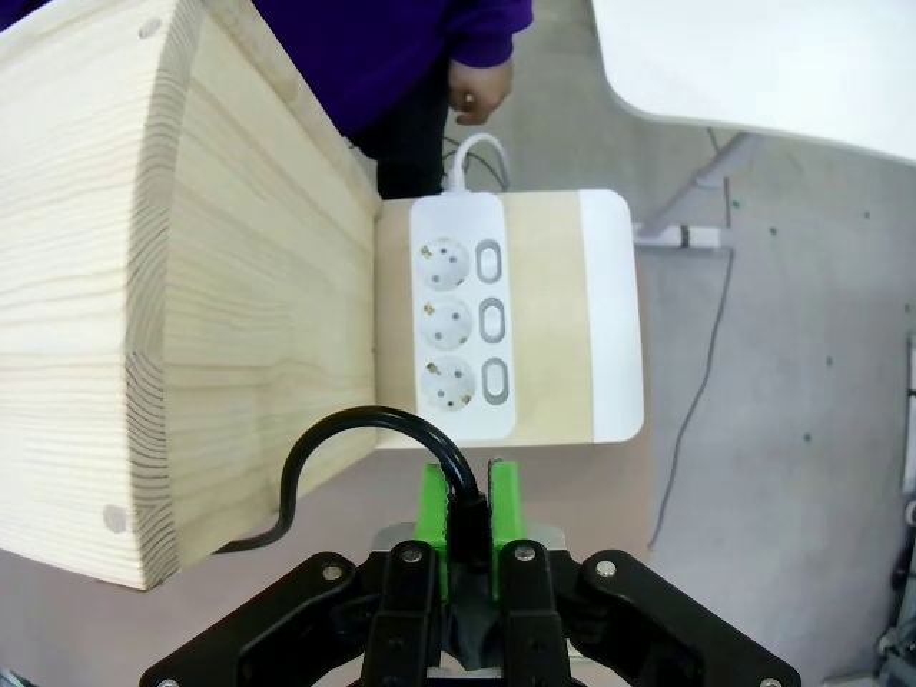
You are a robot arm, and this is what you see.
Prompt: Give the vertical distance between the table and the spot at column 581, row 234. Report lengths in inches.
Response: About 1.8 inches.

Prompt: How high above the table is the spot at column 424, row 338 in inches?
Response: About 3.3 inches.

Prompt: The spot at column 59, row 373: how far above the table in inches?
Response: About 13.3 inches.

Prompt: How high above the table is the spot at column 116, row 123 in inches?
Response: About 13.2 inches.

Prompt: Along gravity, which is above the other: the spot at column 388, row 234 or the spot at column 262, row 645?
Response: The spot at column 262, row 645.

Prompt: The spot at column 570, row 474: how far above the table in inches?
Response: About 0.0 inches.

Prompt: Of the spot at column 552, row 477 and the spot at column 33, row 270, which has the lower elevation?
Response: The spot at column 552, row 477.

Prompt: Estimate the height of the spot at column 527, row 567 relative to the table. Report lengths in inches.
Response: About 13.3 inches.

